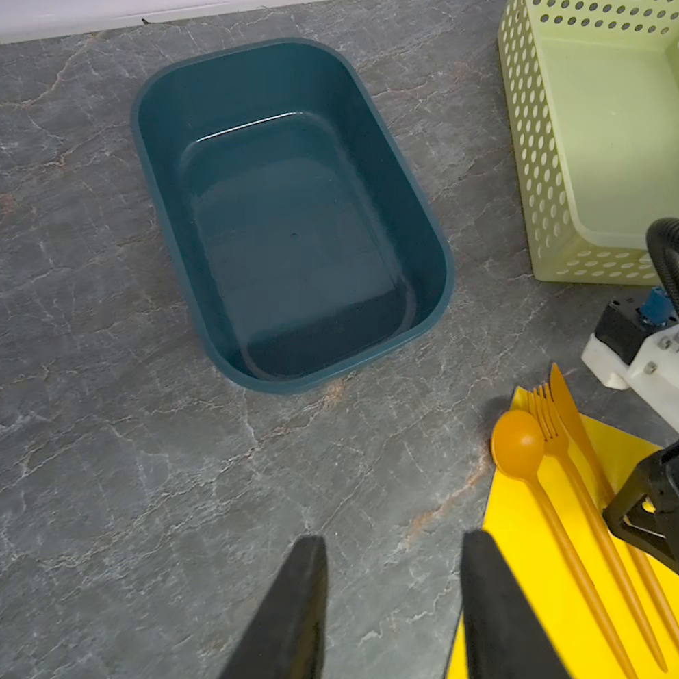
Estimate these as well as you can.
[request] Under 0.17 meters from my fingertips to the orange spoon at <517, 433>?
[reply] Nope.
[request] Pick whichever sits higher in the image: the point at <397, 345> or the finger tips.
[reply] The point at <397, 345>.
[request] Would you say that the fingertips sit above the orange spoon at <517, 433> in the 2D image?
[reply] Nope.
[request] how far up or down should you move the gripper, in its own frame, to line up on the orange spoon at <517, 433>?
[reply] Down by 0.129 meters.
